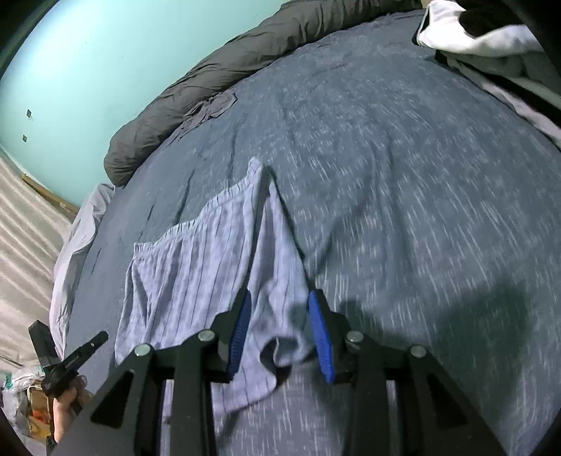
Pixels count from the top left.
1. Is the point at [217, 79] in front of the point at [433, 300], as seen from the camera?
No.
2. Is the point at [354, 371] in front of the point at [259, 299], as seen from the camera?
Yes.
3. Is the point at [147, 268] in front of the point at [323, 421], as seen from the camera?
No.
